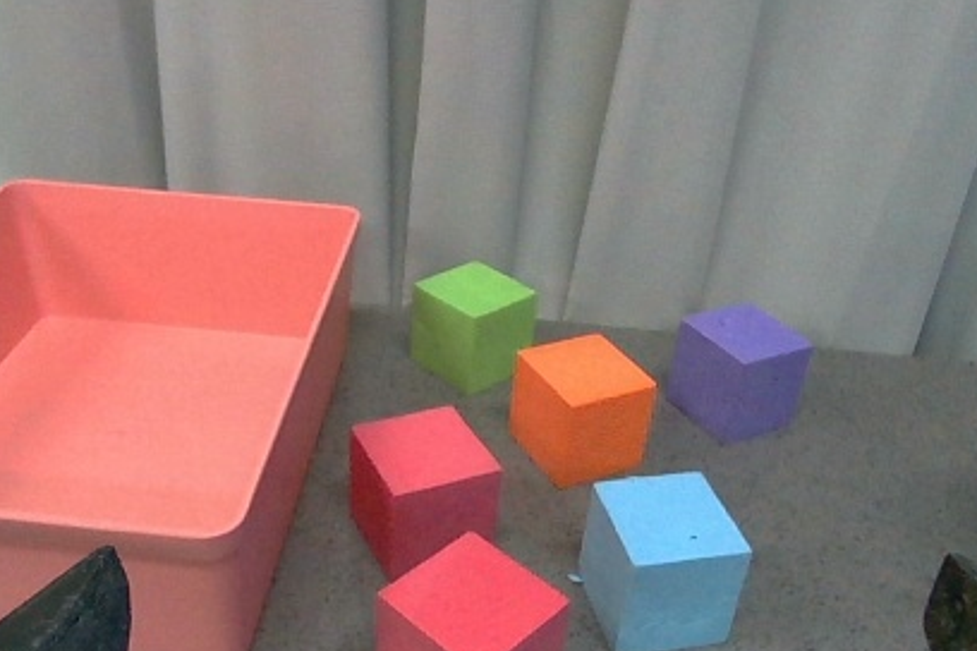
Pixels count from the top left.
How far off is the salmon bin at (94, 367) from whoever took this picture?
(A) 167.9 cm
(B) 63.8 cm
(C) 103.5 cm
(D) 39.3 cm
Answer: B
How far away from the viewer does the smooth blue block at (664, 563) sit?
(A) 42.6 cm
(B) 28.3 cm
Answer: A
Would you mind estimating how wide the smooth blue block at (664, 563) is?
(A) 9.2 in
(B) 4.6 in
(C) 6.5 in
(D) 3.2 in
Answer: D
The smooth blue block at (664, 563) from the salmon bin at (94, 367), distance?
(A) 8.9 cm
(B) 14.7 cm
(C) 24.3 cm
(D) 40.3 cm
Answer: D
